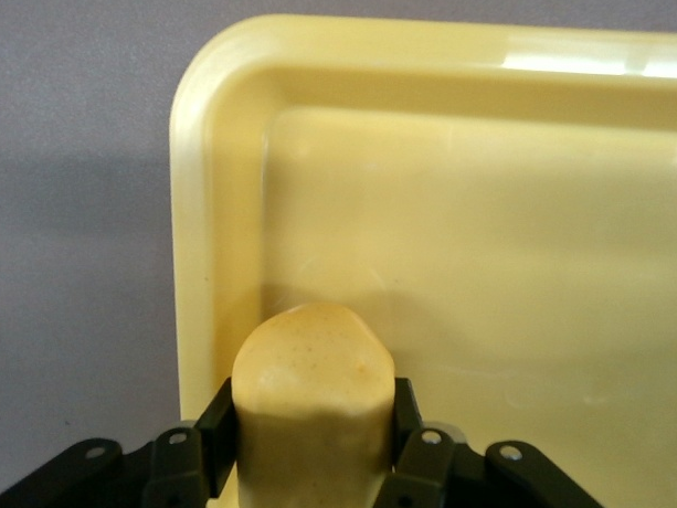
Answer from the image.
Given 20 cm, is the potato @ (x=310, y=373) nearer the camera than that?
Yes
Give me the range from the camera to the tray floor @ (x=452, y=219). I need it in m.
About 0.160 m
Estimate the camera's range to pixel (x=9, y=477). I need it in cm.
About 21.5 cm
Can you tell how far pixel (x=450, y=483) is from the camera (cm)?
About 9.8 cm
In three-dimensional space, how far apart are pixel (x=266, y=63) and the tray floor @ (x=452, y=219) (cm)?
About 8.5 cm
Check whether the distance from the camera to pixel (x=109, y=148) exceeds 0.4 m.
No
